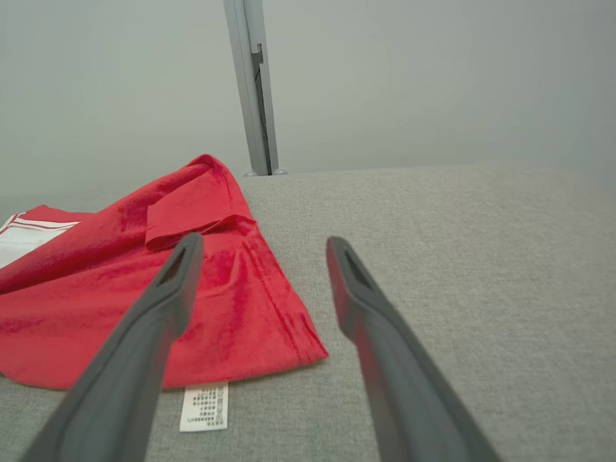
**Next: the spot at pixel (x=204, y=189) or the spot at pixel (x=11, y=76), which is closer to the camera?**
the spot at pixel (x=204, y=189)

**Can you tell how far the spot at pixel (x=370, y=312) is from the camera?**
around 3.2 inches

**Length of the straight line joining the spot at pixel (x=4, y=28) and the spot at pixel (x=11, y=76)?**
around 3.8 inches

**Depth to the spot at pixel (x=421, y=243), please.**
around 10.6 inches

